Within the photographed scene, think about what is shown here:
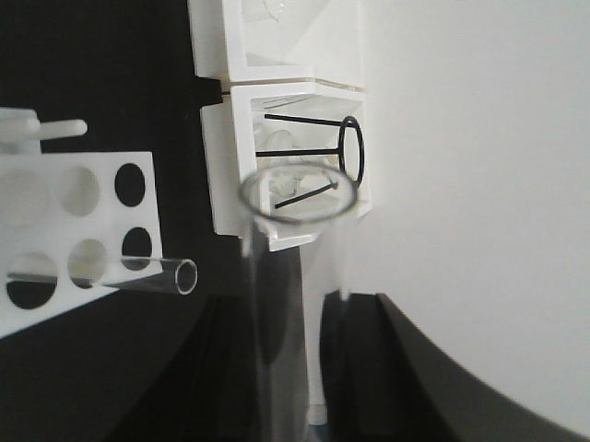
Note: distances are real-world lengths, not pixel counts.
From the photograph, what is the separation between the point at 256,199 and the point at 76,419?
0.237m

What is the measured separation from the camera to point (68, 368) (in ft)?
0.974

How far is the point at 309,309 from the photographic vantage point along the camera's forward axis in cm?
11.1

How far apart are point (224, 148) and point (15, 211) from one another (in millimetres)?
249

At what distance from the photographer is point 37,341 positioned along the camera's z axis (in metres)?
0.276

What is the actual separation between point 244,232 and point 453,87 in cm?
30.8

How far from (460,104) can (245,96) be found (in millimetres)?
282

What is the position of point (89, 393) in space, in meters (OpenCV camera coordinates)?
(-0.139, 0.128, 0.315)

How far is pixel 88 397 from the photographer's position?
314 millimetres

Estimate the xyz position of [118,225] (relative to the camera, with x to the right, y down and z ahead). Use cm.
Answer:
(-9.0, 0.9, 23.5)

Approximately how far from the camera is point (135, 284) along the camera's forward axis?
227 millimetres

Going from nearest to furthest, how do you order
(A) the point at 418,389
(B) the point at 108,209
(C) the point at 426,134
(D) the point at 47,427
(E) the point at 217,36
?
(A) the point at 418,389
(B) the point at 108,209
(D) the point at 47,427
(E) the point at 217,36
(C) the point at 426,134

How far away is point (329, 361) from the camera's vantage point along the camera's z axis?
9.7 cm

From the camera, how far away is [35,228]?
197 mm

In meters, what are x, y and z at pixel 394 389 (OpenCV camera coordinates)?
(0.017, 0.032, 0.081)

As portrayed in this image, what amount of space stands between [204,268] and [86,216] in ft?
0.785

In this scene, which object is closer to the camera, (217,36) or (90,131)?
(90,131)

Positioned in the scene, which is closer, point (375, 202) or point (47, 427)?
point (47, 427)

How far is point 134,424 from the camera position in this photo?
0.240ft

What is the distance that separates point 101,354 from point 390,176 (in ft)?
1.340

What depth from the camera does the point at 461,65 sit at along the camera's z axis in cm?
54.8

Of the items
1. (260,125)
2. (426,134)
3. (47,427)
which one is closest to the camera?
(47,427)

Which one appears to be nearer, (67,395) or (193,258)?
(67,395)
